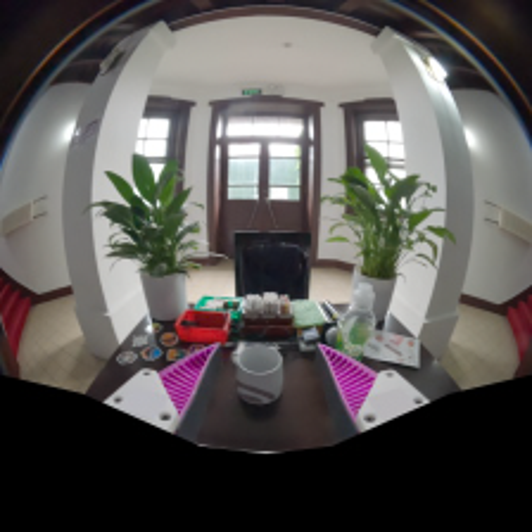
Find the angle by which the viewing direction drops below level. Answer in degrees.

18°

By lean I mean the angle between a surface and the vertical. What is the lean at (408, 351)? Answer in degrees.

88°

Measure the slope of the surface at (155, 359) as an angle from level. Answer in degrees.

0°

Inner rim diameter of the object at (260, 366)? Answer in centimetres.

7 centimetres

